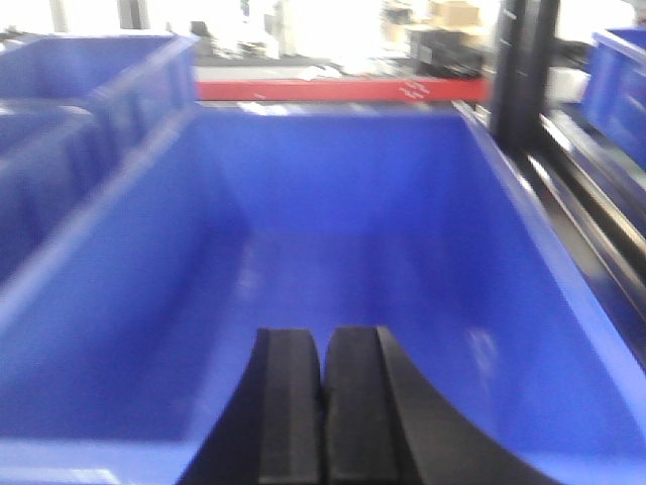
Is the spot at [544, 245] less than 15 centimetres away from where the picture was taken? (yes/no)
No
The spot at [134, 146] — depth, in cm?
76.2 centimetres
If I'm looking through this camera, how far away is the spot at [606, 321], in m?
0.287 metres
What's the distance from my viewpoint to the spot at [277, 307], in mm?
540 millimetres
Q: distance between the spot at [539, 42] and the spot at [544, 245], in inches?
25.0 inches
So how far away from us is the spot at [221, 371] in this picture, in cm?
46.1 centimetres
